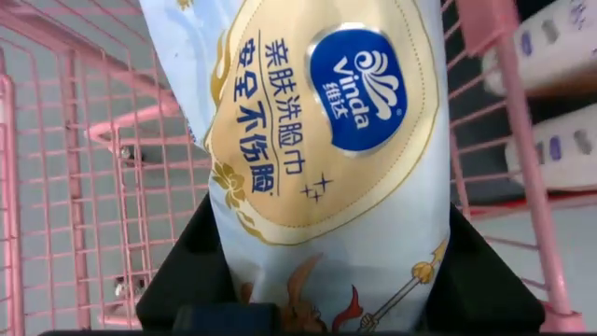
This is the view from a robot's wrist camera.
1. Depth reading at the spot at 504,198? (Unit: centimeters)
approximately 36.4 centimetres
2. Between the spot at 508,208 and the spot at 575,319, what's closest to the camera?
the spot at 575,319
3. What's the depth to the spot at 456,105? (Unit: centimeters)
approximately 37.8 centimetres
4. How far does the spot at 456,105 sit from the spot at 571,238? (Unit: centimeters)
approximately 20.9 centimetres
